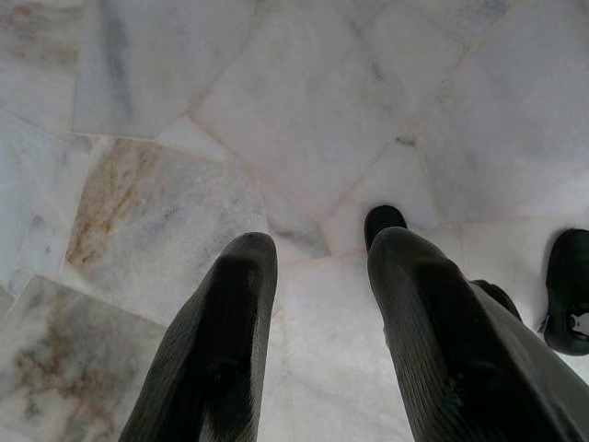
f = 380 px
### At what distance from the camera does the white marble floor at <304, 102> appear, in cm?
65.7 cm

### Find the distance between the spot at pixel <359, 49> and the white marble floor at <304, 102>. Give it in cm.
13.0 cm

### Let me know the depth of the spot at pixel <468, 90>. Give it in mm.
618 mm

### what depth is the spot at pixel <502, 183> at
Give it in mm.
614 mm

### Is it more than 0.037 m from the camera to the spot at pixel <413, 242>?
Yes

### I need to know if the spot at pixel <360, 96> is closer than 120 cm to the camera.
Yes

